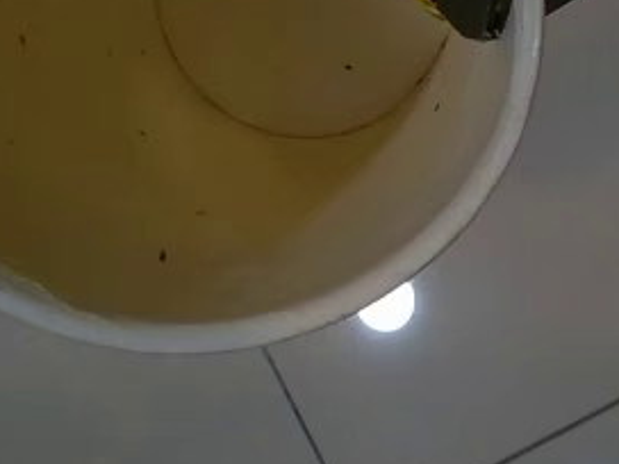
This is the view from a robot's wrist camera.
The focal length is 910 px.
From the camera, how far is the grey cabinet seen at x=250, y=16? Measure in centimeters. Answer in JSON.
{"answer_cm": null}
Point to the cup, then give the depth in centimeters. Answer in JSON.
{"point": [26, 42], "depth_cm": 13.4}
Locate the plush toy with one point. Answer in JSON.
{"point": null}
